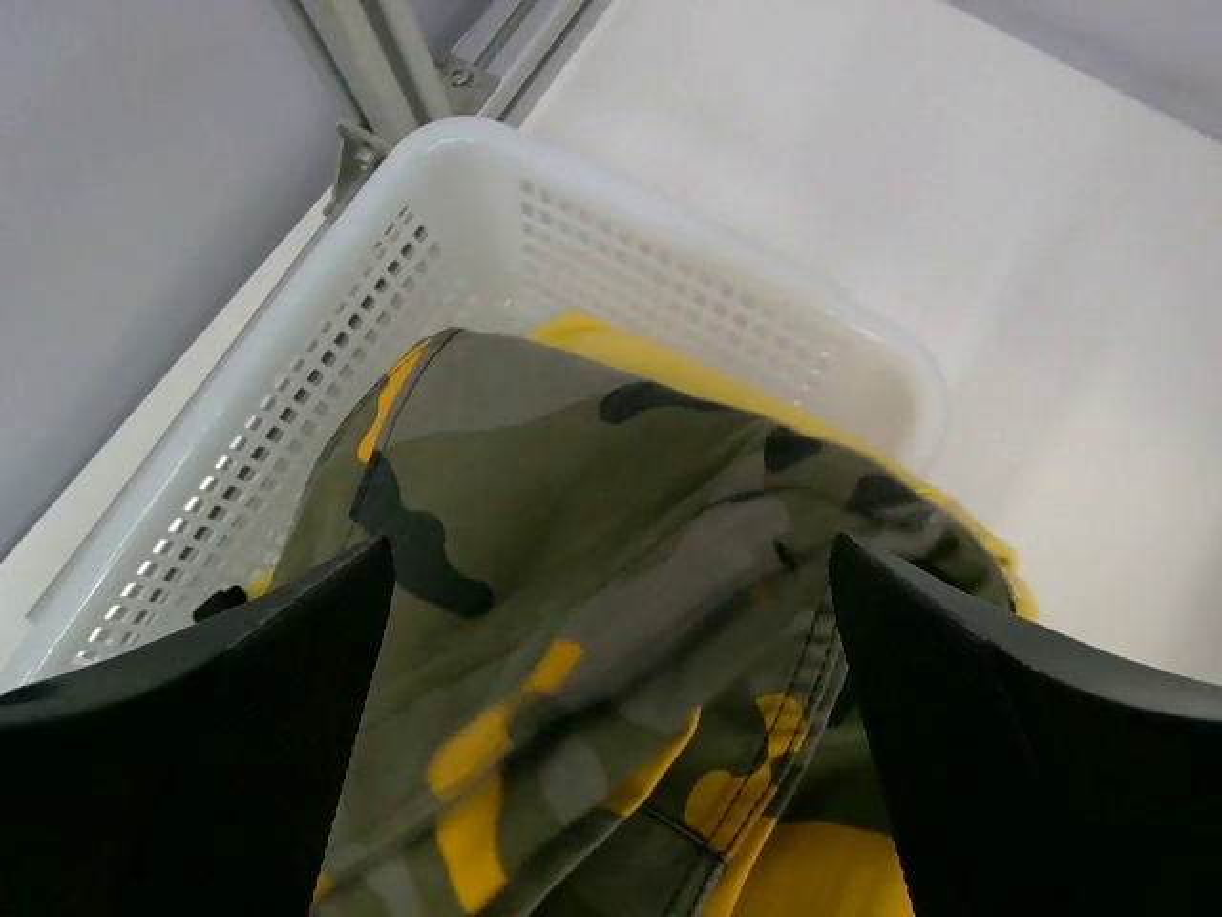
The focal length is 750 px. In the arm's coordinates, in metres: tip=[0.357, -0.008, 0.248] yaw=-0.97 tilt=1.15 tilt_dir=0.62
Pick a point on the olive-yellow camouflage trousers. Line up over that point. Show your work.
Olive-yellow camouflage trousers: at (611, 554)
Where the gripper would land: (634, 622)
Gap right in the picture: about -0.005 m
Gap up in the picture: about 0.016 m
Picture right, in the arm's axes = (cos(yaw), sin(yaw)) = (cos(-0.97), sin(-0.97)) = (0.565, -0.825)
Picture up, in the arm's axes = (-sin(yaw), cos(yaw)) = (0.825, 0.565)
Move = gap right * picture right + gap up * picture up = -0.005 * (0.565, -0.825) + 0.016 * (0.825, 0.565) = (0.010, 0.013) m
Goal = tip + move = (0.357, -0.008) + (0.010, 0.013) = (0.367, 0.005) m
Length of the move = sqrt(0.010^2 + 0.013^2) = 0.016 m
Already lined up (within 0.02 m)? 0.016 < 0.02, so yes
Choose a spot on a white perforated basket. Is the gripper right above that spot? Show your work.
White perforated basket: at (631, 209)
Where the gripper would land: (634, 622)
Gap right in the picture: about 0.002 m
Gap up in the picture: about 0.169 m
Picture right, in the arm's axes = (cos(yaw), sin(yaw)) = (cos(-0.97), sin(-0.97)) = (0.565, -0.825)
Picture up, in the arm's axes = (-sin(yaw), cos(yaw)) = (0.825, 0.565)
Move = gap right * picture right + gap up * picture up = 0.002 * (0.565, -0.825) + 0.169 * (0.825, 0.565) = (0.141, 0.094) m
Goal = tip + move = (0.357, -0.008) + (0.141, 0.094) = (0.498, 0.086) m
Length of the move = sqrt(0.141^2 + 0.094^2) = 0.169 m
Lined up (within 0.02 m)? 0.169 >= 0.02, so no
